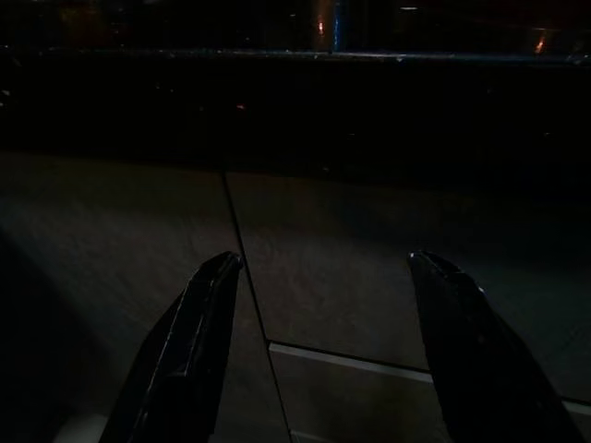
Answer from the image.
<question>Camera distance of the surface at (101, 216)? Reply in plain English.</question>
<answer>From the lens, the surface at (101, 216) is about 24.9 cm away.</answer>
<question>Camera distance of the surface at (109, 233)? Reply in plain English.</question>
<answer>From the lens, the surface at (109, 233) is about 26.0 cm away.</answer>
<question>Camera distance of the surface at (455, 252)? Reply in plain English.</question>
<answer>From the lens, the surface at (455, 252) is about 19.2 cm away.</answer>
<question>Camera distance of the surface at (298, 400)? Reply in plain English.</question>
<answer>From the lens, the surface at (298, 400) is about 38.7 cm away.</answer>
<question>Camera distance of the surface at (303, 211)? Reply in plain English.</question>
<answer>From the lens, the surface at (303, 211) is about 20.0 cm away.</answer>
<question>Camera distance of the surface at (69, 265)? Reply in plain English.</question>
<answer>From the lens, the surface at (69, 265) is about 30.6 cm away.</answer>
